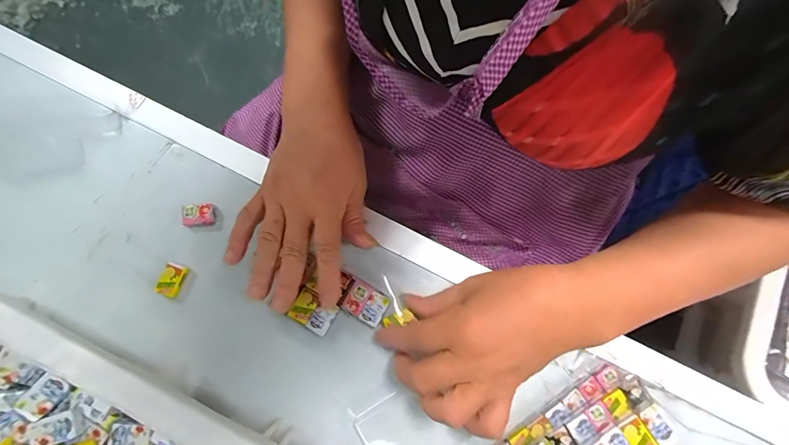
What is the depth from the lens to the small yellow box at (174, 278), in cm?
29.5
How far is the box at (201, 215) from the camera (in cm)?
30.9
